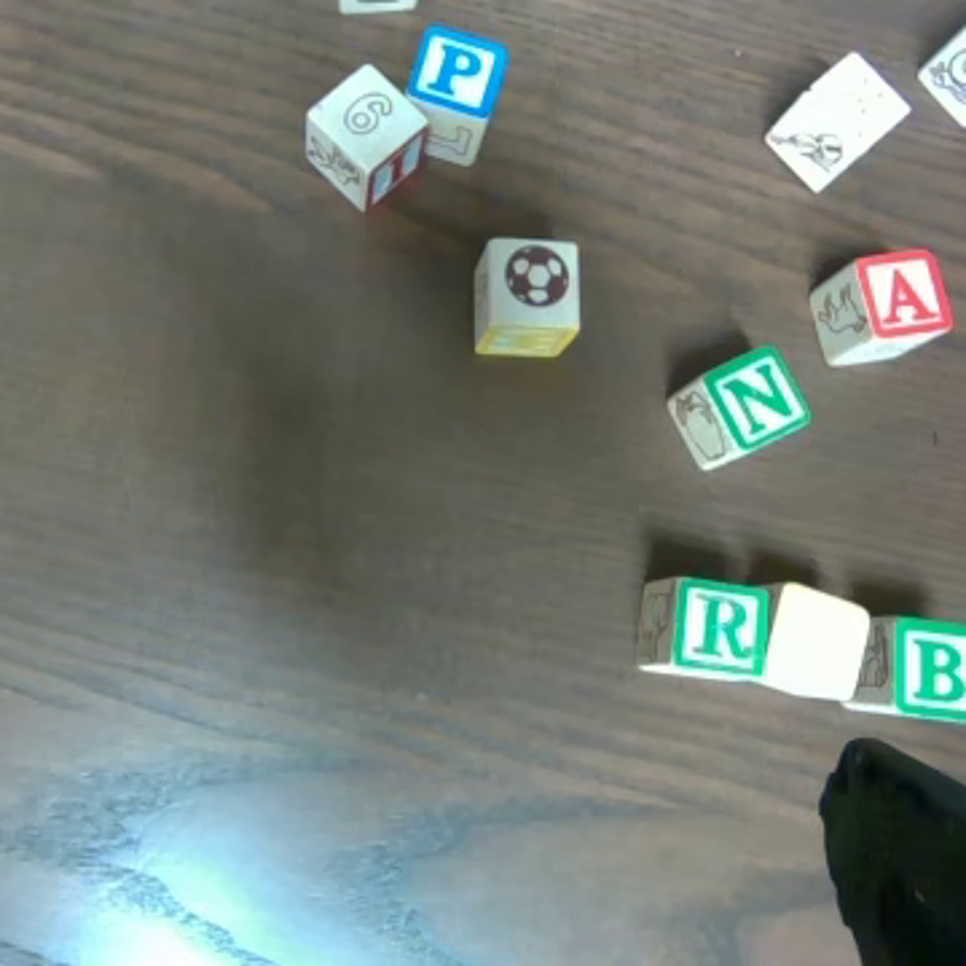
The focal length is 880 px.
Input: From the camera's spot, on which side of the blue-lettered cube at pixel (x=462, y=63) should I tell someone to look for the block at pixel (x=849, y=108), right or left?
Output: right
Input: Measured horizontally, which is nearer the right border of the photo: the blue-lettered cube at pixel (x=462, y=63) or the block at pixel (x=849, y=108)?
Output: the block
